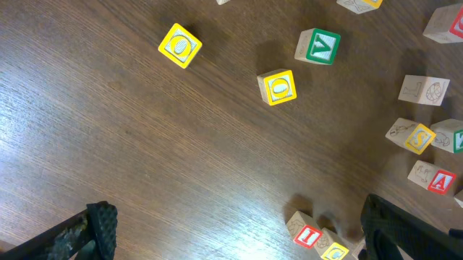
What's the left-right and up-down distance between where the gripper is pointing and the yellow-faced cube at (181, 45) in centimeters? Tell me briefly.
Jog 4.7 cm left and 4.7 cm up.
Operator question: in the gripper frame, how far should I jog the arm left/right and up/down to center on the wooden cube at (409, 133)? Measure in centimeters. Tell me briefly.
Move the gripper 21.1 cm right and 5.4 cm down.
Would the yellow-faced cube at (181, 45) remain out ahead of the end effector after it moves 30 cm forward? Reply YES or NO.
NO
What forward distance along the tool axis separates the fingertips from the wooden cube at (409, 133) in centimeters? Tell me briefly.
Roughly 17.7 cm.
